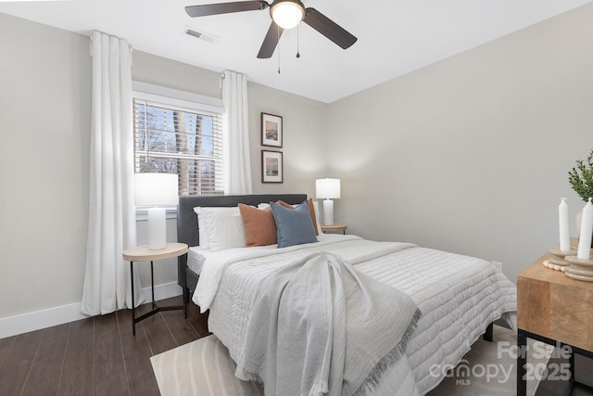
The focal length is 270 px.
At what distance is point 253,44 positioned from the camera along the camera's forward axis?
2.73 metres

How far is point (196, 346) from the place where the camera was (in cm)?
204

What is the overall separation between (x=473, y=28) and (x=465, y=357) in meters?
2.82

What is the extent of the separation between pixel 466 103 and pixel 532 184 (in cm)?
105

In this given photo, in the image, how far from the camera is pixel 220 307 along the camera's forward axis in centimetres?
190

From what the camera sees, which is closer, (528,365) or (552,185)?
(528,365)

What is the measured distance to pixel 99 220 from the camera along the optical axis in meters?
2.50

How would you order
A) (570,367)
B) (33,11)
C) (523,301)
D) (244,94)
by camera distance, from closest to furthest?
(523,301), (570,367), (33,11), (244,94)

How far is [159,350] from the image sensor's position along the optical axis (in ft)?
6.53

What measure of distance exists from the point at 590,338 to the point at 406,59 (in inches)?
117

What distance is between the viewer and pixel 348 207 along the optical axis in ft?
13.8

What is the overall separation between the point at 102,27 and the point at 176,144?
121cm

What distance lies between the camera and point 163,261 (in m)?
2.96

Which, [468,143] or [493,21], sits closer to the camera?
[493,21]

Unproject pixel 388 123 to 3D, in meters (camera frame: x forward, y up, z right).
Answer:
(3.65, 1.01, 1.26)

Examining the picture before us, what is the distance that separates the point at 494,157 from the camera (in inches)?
107

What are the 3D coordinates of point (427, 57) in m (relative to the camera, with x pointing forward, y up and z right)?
(3.02, 1.60, 1.49)

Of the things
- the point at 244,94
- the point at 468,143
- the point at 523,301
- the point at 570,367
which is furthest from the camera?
the point at 244,94

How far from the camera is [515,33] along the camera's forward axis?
2.57 m

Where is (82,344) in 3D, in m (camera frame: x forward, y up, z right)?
(2.07, -1.14, -1.66)

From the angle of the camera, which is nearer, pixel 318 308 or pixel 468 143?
pixel 318 308

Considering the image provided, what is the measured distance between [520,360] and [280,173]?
324 cm

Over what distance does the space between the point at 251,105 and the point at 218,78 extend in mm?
529
